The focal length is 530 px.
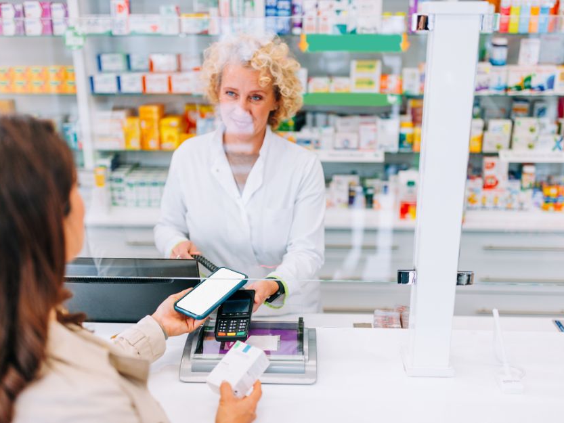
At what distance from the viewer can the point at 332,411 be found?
4.21 feet

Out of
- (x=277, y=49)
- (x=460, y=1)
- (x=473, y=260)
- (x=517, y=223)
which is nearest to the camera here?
(x=460, y=1)

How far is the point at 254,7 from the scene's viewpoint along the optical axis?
3236 mm

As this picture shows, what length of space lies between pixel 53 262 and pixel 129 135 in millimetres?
2550

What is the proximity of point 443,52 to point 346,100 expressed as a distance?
2.19 metres

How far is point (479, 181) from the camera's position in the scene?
349 cm

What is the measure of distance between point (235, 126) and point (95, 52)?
1741mm

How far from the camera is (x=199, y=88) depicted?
3.13 meters

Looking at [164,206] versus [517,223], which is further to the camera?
[517,223]

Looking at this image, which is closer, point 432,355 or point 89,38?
point 432,355

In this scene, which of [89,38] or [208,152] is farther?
[89,38]

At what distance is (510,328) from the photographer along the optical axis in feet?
5.85

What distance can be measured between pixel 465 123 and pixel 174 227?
4.04ft

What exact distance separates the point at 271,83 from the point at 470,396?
3.94 ft

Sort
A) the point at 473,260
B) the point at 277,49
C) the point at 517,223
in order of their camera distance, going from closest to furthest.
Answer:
the point at 277,49, the point at 473,260, the point at 517,223

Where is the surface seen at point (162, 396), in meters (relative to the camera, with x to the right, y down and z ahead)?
(-0.30, 0.47, 1.34)

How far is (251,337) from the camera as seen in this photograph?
4.99 feet

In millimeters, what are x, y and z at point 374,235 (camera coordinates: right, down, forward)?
(567, 145, 3262)

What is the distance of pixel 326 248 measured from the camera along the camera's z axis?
2.78m

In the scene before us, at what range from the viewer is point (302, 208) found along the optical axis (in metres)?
2.01

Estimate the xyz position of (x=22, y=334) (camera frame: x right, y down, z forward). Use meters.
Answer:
(-0.39, 0.19, 0.80)

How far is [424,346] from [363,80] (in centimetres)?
226

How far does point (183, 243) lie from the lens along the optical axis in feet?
6.11
